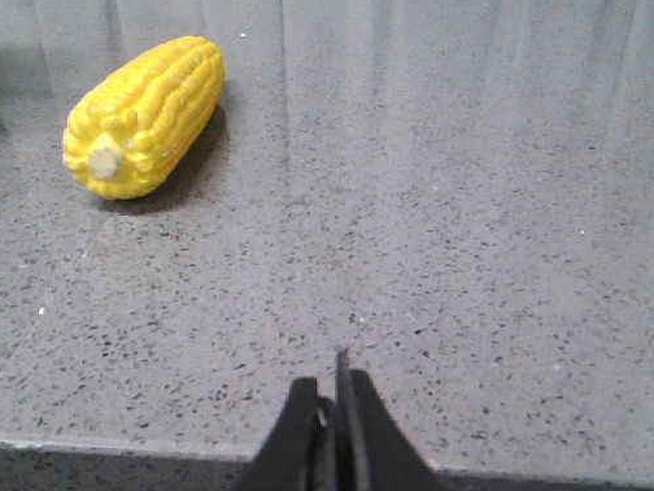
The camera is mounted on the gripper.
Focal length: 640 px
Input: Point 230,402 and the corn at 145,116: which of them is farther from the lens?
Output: The corn at 145,116.
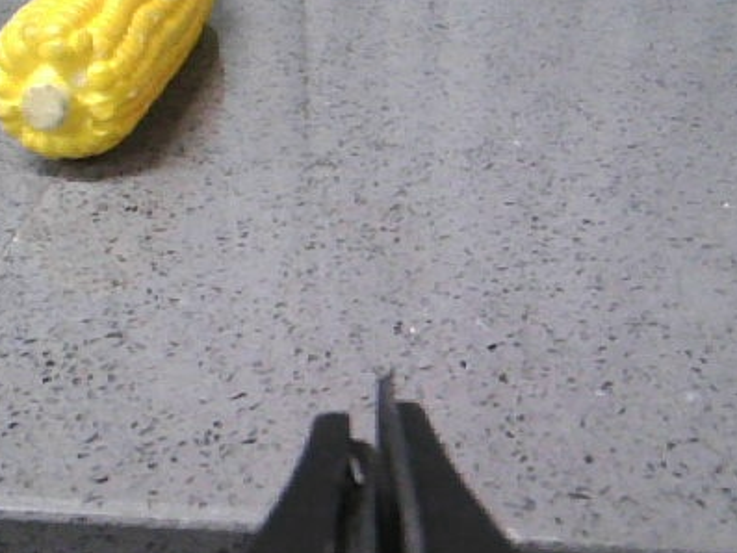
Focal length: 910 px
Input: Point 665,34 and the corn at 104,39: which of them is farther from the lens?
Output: Point 665,34.
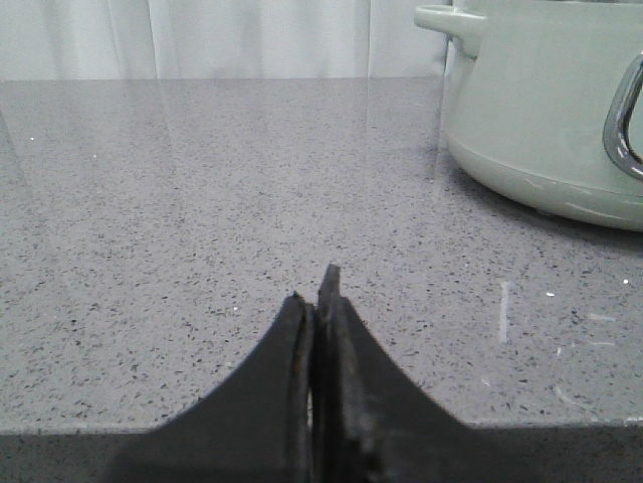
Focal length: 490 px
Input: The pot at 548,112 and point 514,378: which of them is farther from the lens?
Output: The pot at 548,112.
